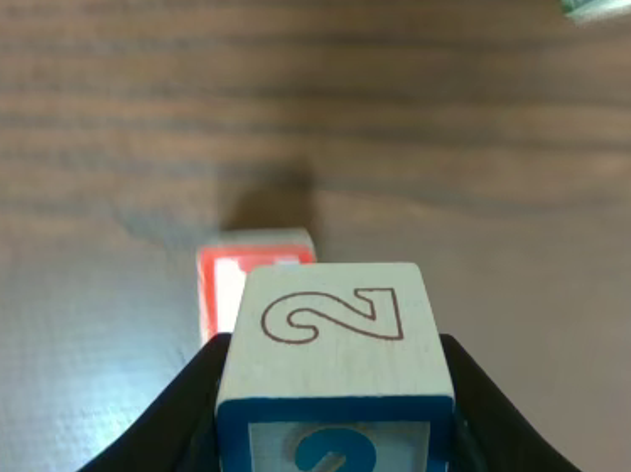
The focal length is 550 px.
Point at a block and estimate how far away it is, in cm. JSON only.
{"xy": [334, 396], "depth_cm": 7.0}
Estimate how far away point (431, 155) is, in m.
0.18
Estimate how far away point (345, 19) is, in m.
0.17
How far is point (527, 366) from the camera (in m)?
0.18
